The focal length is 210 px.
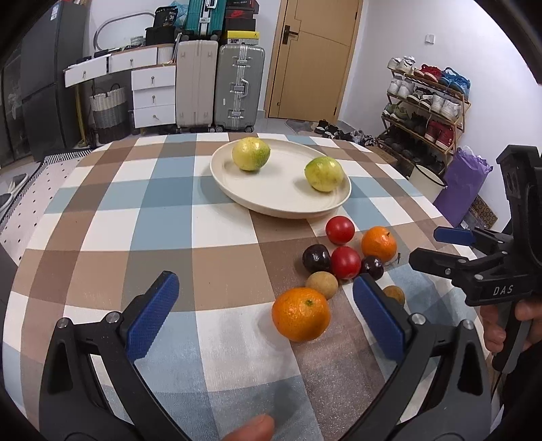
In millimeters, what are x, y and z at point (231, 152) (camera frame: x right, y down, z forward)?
(-52, -92, 311)

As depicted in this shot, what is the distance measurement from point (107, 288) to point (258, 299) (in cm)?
13.6

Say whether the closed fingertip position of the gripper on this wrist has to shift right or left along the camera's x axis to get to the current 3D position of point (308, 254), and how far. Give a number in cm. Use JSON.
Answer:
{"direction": "right", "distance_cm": 3.9}

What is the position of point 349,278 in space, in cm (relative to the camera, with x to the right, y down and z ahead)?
(7.8, 6.1, 17.4)

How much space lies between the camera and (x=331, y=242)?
0.22 m

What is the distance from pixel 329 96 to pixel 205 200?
2387 millimetres

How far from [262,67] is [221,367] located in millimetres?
1652

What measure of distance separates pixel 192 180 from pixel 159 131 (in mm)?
1509

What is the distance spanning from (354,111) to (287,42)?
107.4 centimetres

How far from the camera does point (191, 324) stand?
134 millimetres

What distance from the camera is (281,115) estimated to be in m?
2.10

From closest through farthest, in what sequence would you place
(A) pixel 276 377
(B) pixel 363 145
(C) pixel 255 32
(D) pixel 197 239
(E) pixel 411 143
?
(A) pixel 276 377
(D) pixel 197 239
(C) pixel 255 32
(E) pixel 411 143
(B) pixel 363 145

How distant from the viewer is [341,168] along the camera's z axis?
0.27m

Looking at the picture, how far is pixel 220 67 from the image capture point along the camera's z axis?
1.22 m

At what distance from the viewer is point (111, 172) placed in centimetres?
26.5

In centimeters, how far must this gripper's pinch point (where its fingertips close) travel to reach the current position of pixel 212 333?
6.7

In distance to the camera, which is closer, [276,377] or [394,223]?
[276,377]

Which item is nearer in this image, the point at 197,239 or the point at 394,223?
the point at 197,239

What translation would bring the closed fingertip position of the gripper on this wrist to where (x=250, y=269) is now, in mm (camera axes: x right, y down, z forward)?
(-13, 16, 52)

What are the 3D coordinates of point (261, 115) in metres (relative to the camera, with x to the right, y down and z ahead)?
(-0.035, -1.018, 2.036)

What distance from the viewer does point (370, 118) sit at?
5.972 feet

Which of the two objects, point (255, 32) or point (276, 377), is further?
point (255, 32)

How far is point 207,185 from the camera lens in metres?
0.27

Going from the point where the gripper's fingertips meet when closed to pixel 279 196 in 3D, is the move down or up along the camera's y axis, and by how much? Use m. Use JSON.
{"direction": "up", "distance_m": 0.055}

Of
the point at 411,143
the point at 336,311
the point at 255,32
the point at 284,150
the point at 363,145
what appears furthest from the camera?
the point at 363,145

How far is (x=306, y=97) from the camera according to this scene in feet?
6.61

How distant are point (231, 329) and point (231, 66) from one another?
1.58 metres
